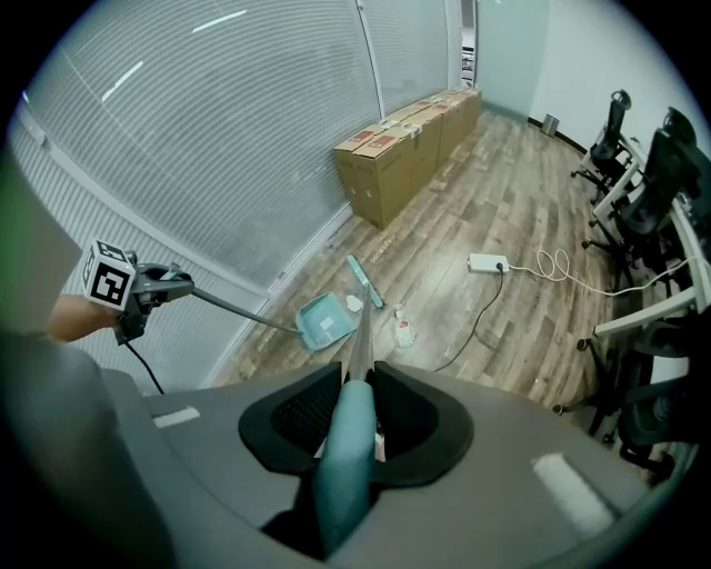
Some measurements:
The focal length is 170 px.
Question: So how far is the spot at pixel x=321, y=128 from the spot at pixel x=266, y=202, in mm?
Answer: 419

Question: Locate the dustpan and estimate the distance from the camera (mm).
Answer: x=324, y=319, 829 millimetres

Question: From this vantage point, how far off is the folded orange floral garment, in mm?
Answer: No folded orange floral garment visible

